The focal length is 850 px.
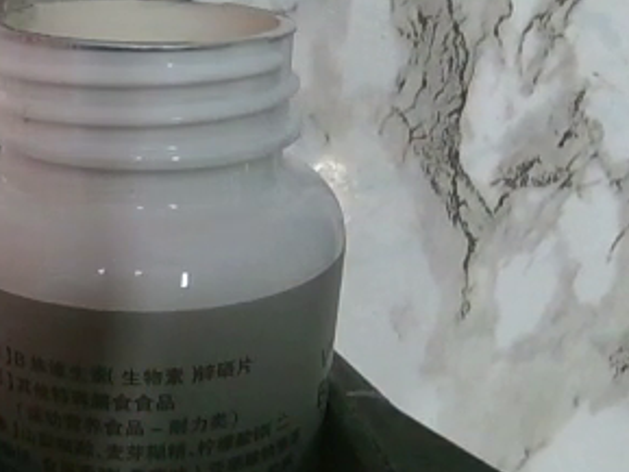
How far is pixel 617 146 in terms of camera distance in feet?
0.647

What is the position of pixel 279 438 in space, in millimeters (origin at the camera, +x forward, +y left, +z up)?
(100, 4, -24)

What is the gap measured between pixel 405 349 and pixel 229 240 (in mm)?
115

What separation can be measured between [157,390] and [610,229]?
14.1 cm

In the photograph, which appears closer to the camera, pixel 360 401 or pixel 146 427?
pixel 146 427

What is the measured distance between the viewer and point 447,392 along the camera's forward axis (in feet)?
0.662

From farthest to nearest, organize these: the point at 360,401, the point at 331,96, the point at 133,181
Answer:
the point at 331,96 → the point at 360,401 → the point at 133,181

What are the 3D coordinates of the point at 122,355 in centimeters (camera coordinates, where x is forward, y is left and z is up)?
(8.6, 2.0, -1.2)

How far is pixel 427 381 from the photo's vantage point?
0.657 feet

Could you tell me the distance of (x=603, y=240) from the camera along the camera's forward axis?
0.202 m

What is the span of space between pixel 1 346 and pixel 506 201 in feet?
0.429

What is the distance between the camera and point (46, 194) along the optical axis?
0.087m

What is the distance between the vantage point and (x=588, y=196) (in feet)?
0.651

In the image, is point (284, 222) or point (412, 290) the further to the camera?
point (412, 290)

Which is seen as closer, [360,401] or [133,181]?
[133,181]

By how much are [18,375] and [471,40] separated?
12.7 centimetres

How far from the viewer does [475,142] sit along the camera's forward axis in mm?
189

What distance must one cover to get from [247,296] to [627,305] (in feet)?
0.467

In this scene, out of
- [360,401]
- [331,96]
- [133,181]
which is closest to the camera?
[133,181]

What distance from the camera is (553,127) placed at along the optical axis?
7.58 inches

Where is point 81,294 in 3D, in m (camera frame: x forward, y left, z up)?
(0.084, 0.023, -0.006)

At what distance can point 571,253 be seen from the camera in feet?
0.659
